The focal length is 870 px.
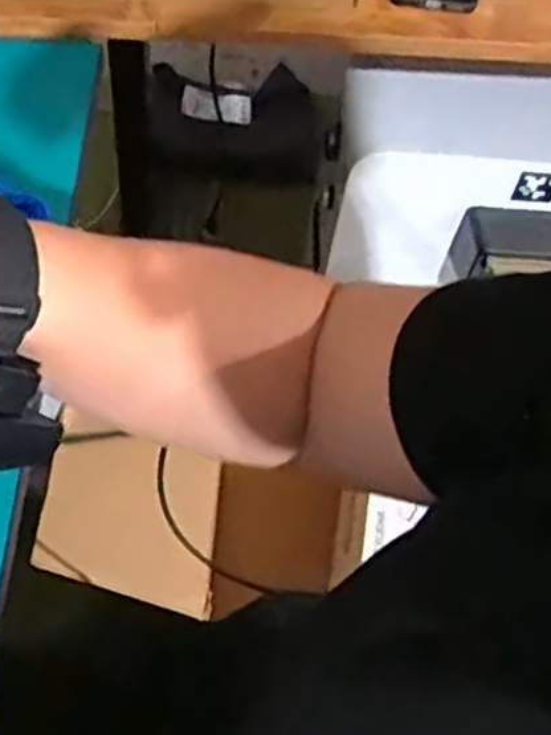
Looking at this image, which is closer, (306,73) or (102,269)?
(102,269)

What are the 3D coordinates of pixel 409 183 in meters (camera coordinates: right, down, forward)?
(0.142, -0.196, 0.923)

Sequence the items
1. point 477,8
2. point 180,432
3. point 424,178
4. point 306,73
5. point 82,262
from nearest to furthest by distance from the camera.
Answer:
point 82,262 → point 180,432 → point 477,8 → point 424,178 → point 306,73

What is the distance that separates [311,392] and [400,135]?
2.339 ft

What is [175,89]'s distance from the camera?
1512 mm

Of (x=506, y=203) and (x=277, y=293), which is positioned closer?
(x=277, y=293)

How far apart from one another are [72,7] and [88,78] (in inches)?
5.61

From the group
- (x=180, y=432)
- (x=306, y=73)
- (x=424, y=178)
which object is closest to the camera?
(x=180, y=432)

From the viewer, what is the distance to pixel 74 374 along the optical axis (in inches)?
13.01

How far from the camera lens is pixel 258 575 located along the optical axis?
2.482ft

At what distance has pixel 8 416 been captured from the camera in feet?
0.987

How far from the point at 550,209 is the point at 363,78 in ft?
0.804

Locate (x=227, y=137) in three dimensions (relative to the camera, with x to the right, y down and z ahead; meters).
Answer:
(-0.087, -0.418, 1.549)

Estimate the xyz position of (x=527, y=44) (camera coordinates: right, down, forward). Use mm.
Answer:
(211, -270, 721)

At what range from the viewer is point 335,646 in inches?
20.92

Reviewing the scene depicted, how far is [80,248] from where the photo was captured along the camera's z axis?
0.318m

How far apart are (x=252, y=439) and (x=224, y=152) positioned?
1.271m

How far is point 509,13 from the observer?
731 millimetres

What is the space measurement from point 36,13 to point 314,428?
51.1 centimetres

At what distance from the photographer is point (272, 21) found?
711 millimetres

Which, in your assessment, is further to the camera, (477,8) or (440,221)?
(440,221)

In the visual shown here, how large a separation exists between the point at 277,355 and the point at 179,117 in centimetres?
123.0

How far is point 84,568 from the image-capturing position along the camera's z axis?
32.37 inches
